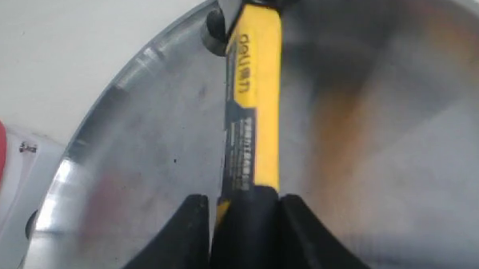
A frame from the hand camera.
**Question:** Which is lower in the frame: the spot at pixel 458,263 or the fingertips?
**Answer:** The spot at pixel 458,263

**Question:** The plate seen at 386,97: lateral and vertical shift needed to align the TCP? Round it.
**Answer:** 6cm right, then 3cm up

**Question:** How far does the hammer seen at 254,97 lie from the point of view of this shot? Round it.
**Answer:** Roughly 11cm

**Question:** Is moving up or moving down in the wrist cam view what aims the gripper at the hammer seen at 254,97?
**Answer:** Up

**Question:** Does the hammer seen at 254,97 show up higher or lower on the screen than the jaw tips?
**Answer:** Higher

